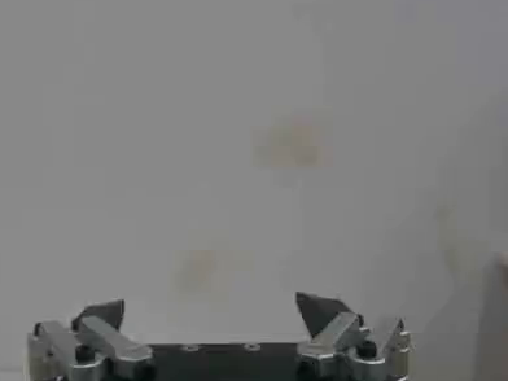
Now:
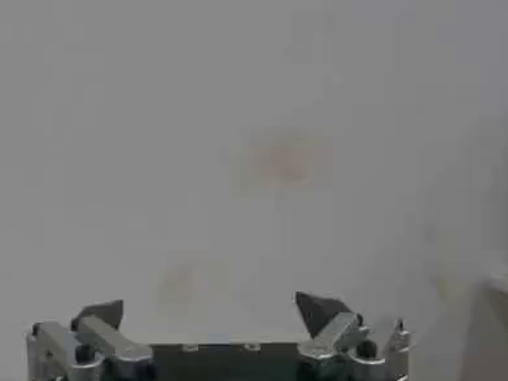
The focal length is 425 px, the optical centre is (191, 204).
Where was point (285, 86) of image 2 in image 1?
[295, 73]
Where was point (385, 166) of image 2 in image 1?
[396, 149]
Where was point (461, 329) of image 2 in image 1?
[476, 308]
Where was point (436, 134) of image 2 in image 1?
[446, 115]
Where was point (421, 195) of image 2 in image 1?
[433, 176]
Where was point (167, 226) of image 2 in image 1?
[184, 213]
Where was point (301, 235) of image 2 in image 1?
[314, 219]
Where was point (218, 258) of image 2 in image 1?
[234, 244]
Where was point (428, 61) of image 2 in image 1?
[437, 43]
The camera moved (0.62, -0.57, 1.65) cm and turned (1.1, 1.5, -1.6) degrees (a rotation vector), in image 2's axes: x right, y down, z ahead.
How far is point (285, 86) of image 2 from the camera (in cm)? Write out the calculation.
Match in image 1: (295, 73)
Lens distortion: small
With the camera's turn undone = (295, 73) rotated by (-1.1, -1.5, 1.6) degrees = (286, 85)
Disparity in x = 286 - 285 = 1 px, too small to triangulate
Depth by eye ≈ 59.1 cm
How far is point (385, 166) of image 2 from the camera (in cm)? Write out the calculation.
Match in image 1: (396, 149)
Lens distortion: small
With the camera's turn undone = (396, 149) rotated by (-1.1, -1.5, 1.6) degrees = (383, 163)
Disparity in y = 163 - 166 = -3 px, too small to triangulate
Depth by eye ≈ 59.7 cm
